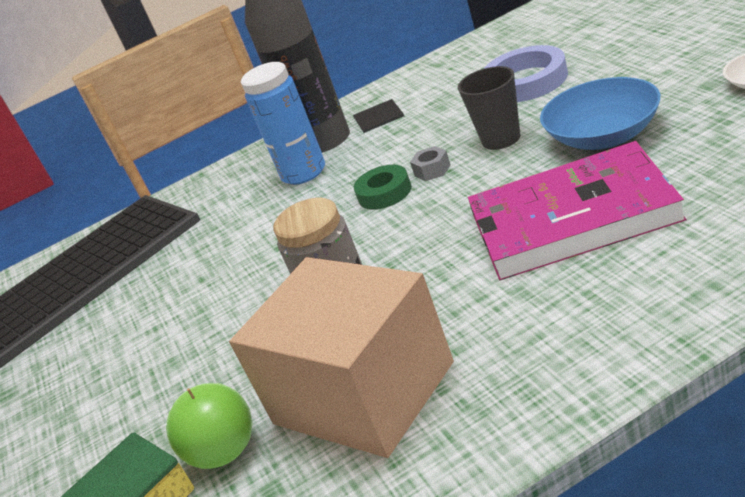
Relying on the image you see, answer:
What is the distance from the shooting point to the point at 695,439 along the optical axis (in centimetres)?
176.6

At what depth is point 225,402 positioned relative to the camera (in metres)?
0.720

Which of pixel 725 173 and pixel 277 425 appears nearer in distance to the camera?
pixel 277 425

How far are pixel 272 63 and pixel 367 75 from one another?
2.775 metres

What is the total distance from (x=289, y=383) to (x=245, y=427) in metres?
0.061

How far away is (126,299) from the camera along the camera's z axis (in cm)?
101.7

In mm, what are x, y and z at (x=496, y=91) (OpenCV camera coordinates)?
(137, -174, 976)

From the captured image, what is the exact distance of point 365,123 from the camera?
1.185m

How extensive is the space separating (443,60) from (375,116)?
0.540 ft

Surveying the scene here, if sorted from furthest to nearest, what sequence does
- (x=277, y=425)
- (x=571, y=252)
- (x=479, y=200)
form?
(x=479, y=200) > (x=571, y=252) > (x=277, y=425)

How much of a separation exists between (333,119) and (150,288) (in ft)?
1.062

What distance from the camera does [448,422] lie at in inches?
27.71

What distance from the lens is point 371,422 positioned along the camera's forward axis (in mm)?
671

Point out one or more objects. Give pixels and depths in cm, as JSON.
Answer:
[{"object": "book", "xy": [574, 210], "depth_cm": 84.2}]

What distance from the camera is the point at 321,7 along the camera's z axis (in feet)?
15.591

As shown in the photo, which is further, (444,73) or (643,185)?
(444,73)

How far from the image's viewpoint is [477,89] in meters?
1.036

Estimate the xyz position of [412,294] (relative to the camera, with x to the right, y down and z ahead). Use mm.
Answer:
(32, 36, 697)
